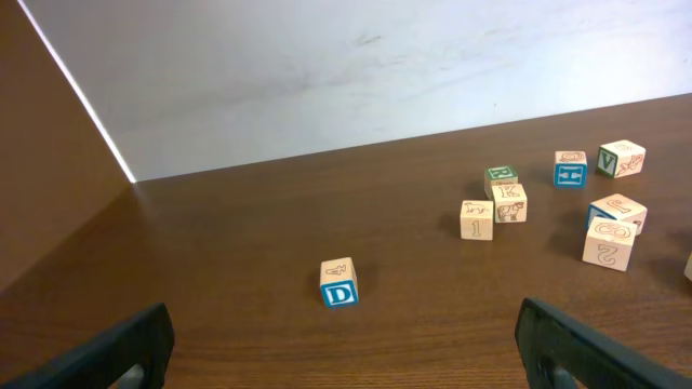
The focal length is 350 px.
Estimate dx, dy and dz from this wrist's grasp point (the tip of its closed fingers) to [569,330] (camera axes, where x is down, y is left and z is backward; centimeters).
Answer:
(-0.5, -4.8, 2.1)

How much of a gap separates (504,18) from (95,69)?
2.213ft

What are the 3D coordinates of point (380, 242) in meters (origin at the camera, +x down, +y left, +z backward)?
(0.052, -0.035, -0.387)

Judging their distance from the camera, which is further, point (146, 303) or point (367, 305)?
point (146, 303)

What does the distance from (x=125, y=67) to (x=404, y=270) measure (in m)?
0.58

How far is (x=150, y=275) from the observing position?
427 mm

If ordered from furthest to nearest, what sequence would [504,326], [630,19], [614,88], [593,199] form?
[614,88]
[630,19]
[593,199]
[504,326]

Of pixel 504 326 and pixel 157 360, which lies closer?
pixel 157 360

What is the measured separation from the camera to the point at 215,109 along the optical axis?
61.9cm

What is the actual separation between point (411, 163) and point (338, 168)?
0.12 meters

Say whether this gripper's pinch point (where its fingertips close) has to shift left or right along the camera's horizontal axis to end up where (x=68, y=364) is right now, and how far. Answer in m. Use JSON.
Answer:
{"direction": "left", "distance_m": 0.050}

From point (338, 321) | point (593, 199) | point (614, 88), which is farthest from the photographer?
point (614, 88)

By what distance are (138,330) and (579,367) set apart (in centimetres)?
9.6

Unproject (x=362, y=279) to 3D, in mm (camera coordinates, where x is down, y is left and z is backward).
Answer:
(82, -15, -344)

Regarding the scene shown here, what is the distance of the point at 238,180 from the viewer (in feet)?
2.02

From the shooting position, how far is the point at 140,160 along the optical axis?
27.14 inches

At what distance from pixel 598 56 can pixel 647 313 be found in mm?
429

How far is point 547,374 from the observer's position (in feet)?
0.27

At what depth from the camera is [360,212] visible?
44.6 centimetres

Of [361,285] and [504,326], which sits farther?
[361,285]

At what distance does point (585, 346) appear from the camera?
69 millimetres

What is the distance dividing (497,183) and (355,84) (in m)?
0.29

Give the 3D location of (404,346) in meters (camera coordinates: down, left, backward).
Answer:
(0.117, -0.044, -0.272)

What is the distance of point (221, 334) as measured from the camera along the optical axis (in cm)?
32.3

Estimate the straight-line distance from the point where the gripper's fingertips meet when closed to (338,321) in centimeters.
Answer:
22.6

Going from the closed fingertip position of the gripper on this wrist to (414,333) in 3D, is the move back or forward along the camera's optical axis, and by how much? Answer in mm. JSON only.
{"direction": "forward", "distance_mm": 185}

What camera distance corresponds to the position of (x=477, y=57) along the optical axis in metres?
0.54
